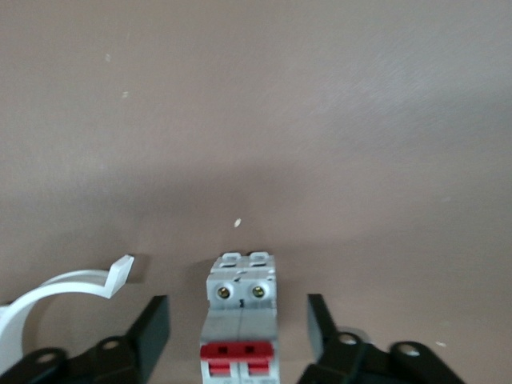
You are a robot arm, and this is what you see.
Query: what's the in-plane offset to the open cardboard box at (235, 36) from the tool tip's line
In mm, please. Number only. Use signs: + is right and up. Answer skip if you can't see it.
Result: skip
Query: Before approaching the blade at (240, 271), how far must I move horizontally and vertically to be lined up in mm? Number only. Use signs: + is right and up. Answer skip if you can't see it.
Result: skip
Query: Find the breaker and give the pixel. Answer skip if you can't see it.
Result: (240, 298)
